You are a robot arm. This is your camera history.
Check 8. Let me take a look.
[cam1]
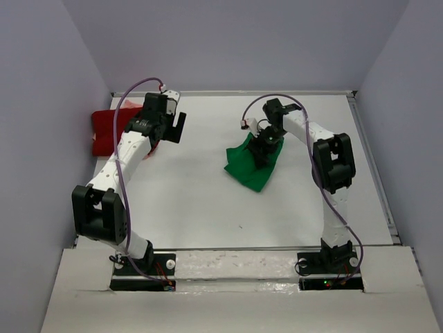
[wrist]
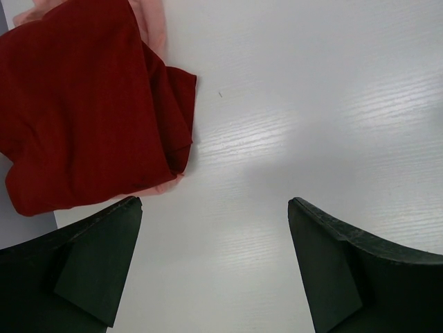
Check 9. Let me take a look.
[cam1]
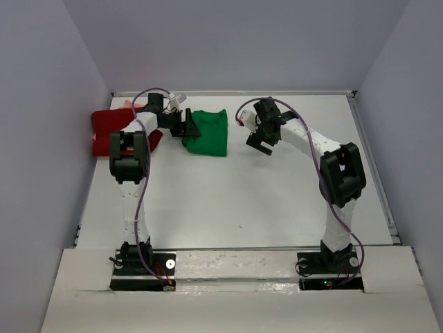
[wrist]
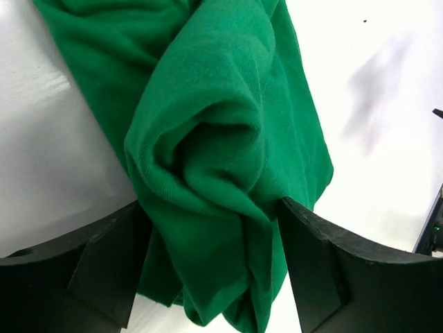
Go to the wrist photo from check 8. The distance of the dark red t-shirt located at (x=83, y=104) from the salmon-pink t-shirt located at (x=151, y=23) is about 11.9 cm.
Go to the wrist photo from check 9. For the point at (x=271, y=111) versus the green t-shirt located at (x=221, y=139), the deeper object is the point at (x=271, y=111).
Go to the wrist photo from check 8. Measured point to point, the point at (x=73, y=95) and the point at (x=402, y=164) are 35.7 cm apart.
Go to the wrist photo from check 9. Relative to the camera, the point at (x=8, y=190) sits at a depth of 10.9 cm.
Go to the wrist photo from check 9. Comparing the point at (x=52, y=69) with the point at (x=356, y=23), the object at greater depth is the point at (x=356, y=23).
